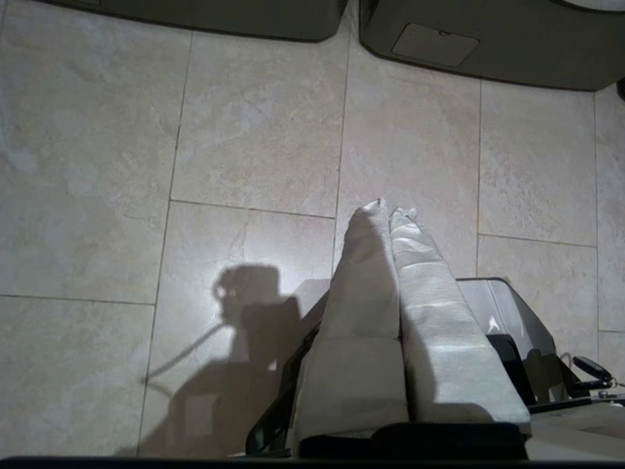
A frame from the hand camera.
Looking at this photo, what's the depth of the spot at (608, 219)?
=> 103.9 centimetres.
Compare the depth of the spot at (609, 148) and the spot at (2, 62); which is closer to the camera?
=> The spot at (2, 62).
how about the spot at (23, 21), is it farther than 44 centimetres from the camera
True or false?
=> True.
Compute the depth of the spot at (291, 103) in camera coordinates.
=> 94.9 centimetres.
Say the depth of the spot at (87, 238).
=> 85.1 centimetres.
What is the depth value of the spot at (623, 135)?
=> 108.3 centimetres.
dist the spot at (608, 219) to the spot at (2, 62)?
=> 140.4 centimetres.
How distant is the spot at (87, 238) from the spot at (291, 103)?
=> 49.6 centimetres.
